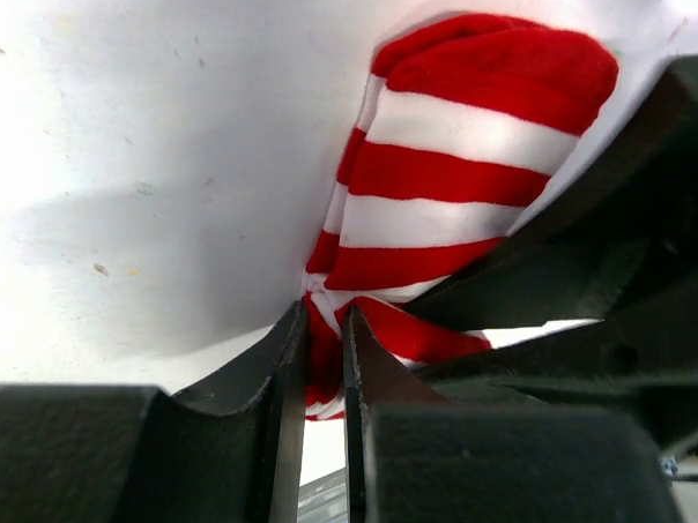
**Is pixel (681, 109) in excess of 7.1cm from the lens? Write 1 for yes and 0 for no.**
1

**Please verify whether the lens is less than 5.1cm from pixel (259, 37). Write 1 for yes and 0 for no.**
0

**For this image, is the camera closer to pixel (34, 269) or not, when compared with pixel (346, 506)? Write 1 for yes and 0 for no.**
1

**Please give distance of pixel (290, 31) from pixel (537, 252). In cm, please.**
Roughly 10.2cm

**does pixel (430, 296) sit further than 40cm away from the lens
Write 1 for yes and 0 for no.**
0

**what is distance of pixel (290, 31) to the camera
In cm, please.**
Roughly 9.8cm

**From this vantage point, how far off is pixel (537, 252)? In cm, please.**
Roughly 14.8cm

